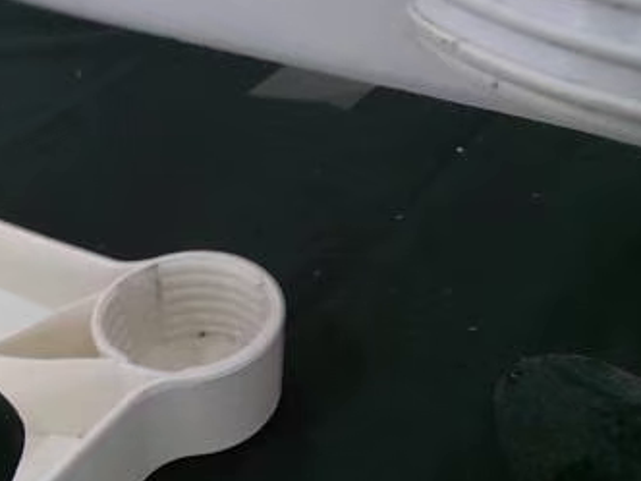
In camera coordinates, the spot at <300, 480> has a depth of 0.252 meters.
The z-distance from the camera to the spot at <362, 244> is 0.371 meters.
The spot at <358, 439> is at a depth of 0.266 meters.
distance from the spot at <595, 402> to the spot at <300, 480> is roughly 0.180 meters
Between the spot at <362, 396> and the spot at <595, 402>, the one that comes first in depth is the spot at <595, 402>.
